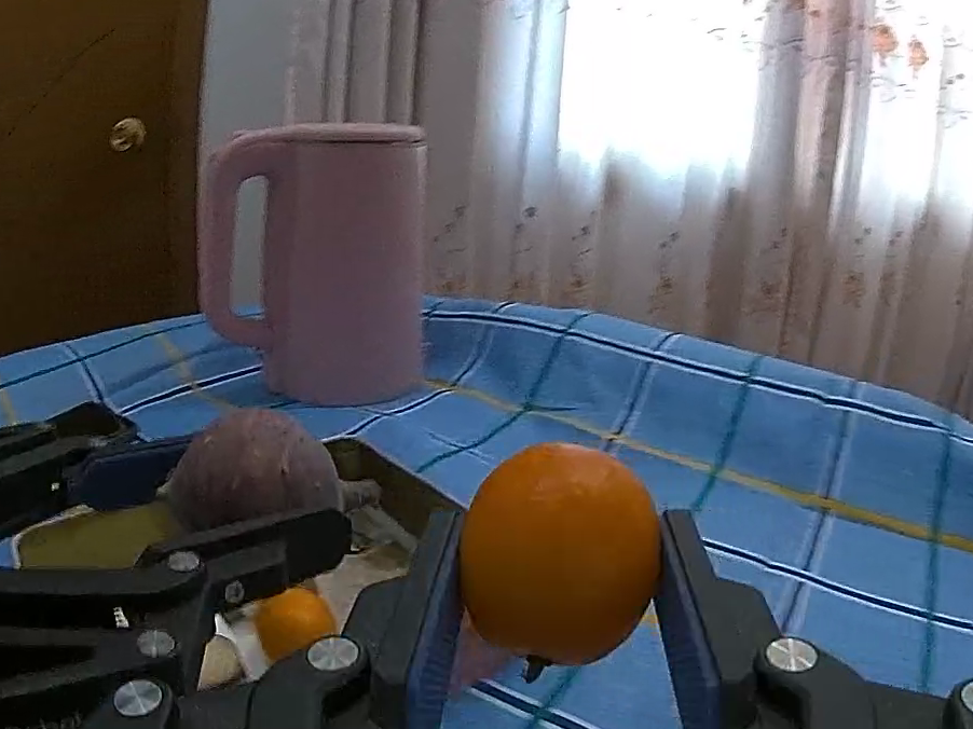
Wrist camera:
Query: If we cropped this photo down to only its left half, would the part of the blue plaid cloth @ x=933, y=550 still be in it?
A: yes
B: no
Result: B: no
Query: To set a sponge in the same half of the image as the part of the blue plaid cloth @ x=933, y=550, should the robot put it in the left or right half?
A: right
B: left
Result: A: right
